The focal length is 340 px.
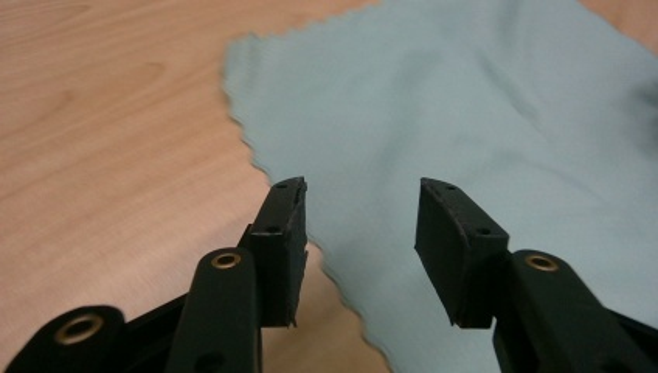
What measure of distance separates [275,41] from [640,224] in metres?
0.196

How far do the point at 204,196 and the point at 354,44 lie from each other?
11.9 cm

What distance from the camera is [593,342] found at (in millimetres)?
49

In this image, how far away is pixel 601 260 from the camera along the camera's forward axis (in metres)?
0.137

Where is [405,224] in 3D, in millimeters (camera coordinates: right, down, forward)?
(32, 16, 138)

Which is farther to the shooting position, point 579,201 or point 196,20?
point 196,20

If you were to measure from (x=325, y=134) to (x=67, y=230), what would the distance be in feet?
0.360

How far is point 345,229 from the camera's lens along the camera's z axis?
13.5 centimetres

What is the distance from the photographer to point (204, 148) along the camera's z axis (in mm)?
148

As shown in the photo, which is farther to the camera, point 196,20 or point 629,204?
point 196,20

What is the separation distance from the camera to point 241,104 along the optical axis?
0.162m

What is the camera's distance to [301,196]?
0.092m

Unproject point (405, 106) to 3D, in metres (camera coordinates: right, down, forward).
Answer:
(0.039, -0.040, 0.169)

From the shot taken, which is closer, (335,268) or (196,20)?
(335,268)

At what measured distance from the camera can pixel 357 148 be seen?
15.5 cm

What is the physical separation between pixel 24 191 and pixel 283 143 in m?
0.104

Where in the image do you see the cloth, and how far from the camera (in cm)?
(467,101), 17.4 cm

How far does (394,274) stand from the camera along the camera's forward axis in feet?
0.419
